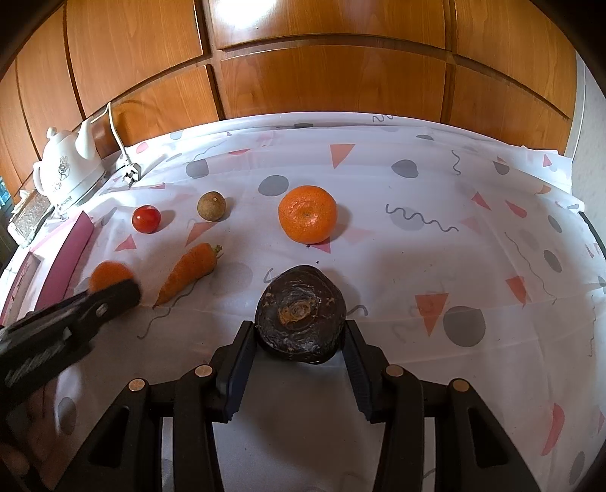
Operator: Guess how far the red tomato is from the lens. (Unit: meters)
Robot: The red tomato lies at roughly 0.182 metres from the camera.
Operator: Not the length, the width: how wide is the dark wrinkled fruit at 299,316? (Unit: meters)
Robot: The estimated width of the dark wrinkled fruit at 299,316 is 0.043 metres.
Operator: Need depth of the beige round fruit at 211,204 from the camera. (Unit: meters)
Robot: In camera coordinates, the beige round fruit at 211,204 has a depth of 0.182 metres.
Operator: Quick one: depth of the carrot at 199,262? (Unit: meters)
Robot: The z-distance from the camera to the carrot at 199,262 is 0.146 metres.
